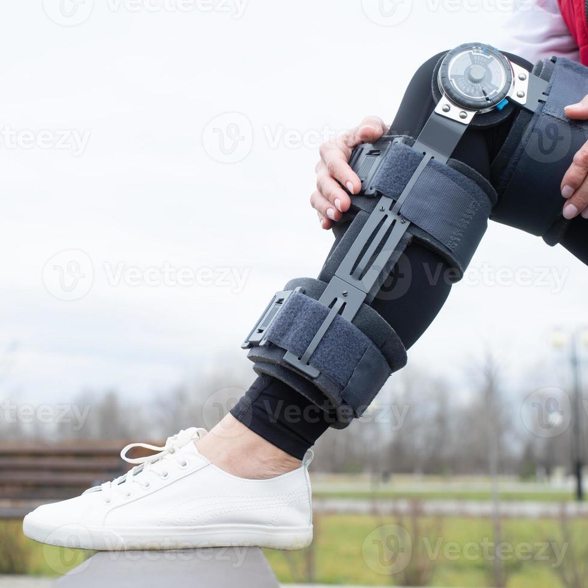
I'm wondering how far the white sneaker seen at (179, 507) is from the sneaker sole seen at (166, 536). [millimeters]
Answer: 28
I'm wondering how far the knee brace seen at (359, 269) is from the shoelace seen at (149, 464). [millimeters]
Answer: 282
I'm about to grab the white sneaker. How wide is it in millimeters?
Answer: 100
How far back from the lens is the sneaker sole in millimeters?
Answer: 777
Bigger object, the sneaker sole or the brace buckle seen at (267, 319)? answer pls
Answer: sneaker sole
What's the camera depth reading for the shoelace in millimeters?
Answer: 836
